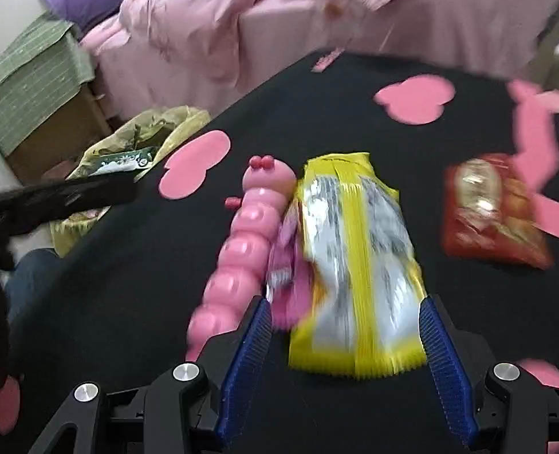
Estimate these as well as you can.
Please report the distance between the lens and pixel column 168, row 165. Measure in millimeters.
The picture puts pixel column 168, row 165 at a depth of 323 mm.
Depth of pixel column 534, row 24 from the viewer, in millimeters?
From the viewpoint of this photo, pixel column 534, row 24 is 556 mm away.
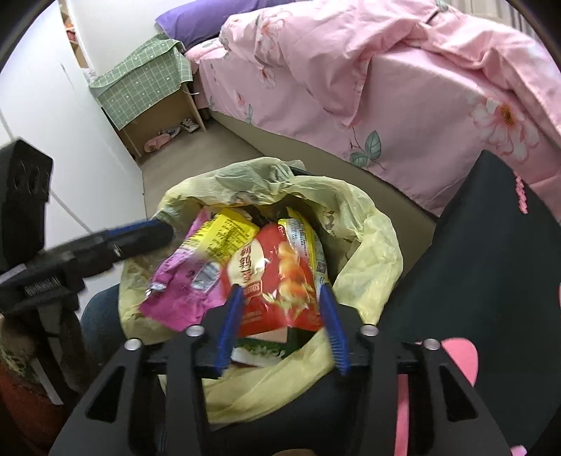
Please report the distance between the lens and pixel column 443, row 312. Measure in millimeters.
The picture puts pixel column 443, row 312 at a depth of 87 mm.
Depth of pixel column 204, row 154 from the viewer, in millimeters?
From the viewpoint of this photo, pixel column 204, row 154 is 1201 mm away.
